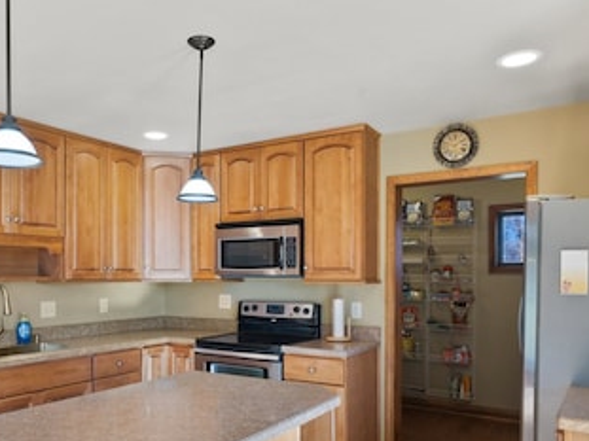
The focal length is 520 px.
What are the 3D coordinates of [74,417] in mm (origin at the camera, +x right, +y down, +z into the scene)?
(-738, 660, 1637)

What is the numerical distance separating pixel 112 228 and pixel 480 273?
3.56m

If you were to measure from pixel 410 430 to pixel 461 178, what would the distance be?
7.82 ft

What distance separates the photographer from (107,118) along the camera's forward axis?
131 inches

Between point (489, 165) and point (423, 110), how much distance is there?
0.56 metres

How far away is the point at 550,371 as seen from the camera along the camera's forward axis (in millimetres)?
2440

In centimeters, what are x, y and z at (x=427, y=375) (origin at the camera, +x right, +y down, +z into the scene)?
(136, 164, 547)

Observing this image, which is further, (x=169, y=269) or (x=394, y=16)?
(x=169, y=269)

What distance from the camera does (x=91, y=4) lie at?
6.45 feet

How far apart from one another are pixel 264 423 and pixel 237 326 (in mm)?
2750

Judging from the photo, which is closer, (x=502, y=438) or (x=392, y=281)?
(x=392, y=281)

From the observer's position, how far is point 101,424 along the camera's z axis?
1.57 m

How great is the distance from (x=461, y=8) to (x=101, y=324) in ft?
11.1

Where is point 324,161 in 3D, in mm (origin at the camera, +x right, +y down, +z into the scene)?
(191, -386, 3710)

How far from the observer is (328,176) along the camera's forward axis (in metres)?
3.68

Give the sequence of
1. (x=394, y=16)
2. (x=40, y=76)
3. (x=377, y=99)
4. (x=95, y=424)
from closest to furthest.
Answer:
(x=95, y=424) < (x=394, y=16) < (x=40, y=76) < (x=377, y=99)

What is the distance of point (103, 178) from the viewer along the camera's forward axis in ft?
12.6

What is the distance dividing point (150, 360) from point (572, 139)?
3.09 m

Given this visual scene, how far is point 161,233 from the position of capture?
4.15 m

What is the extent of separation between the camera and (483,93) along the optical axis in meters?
3.07

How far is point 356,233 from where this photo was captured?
356cm

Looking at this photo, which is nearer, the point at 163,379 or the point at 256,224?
the point at 163,379

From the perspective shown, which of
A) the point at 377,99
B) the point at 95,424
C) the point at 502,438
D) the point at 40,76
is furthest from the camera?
the point at 502,438
